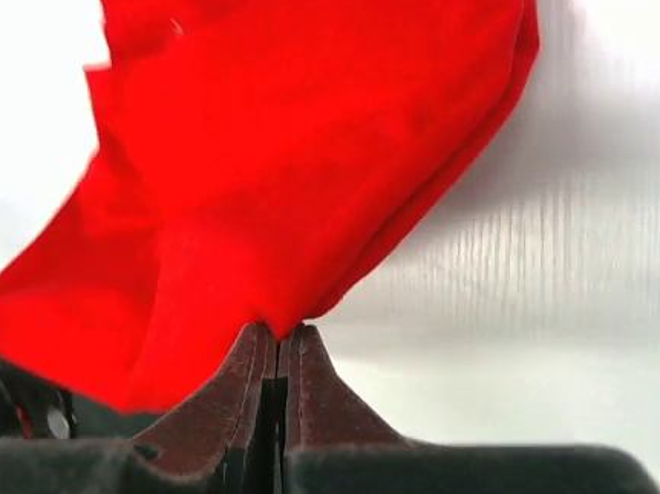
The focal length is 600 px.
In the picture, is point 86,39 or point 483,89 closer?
point 483,89

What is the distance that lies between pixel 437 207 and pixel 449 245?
0.018 meters

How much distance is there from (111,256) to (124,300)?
3.4 cm

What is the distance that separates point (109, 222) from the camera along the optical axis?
0.311 meters

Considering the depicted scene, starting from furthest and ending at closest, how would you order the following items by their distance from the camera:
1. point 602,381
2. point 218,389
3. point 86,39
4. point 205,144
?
point 86,39
point 205,144
point 602,381
point 218,389

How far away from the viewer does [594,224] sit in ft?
0.768

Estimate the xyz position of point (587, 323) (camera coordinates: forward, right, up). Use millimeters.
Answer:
(245, 104, -31)

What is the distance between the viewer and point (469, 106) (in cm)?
21.5

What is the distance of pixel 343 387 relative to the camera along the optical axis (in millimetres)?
98

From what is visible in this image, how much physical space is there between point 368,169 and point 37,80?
280 millimetres

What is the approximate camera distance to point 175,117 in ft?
0.979

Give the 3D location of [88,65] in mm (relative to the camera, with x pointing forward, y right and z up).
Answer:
(366, -149, 112)

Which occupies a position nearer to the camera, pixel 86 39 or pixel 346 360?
pixel 346 360

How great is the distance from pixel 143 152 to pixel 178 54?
0.175 feet

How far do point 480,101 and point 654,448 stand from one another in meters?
0.157

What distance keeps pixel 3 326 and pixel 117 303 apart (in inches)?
2.16

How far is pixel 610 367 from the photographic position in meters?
0.245

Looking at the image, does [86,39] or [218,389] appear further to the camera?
[86,39]

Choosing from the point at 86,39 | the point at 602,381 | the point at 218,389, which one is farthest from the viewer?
the point at 86,39

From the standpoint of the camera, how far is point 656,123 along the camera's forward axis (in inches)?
8.46

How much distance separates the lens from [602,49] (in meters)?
0.218

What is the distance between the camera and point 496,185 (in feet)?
0.823

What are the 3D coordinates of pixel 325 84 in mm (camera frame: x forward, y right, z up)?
(254, -2, 68)
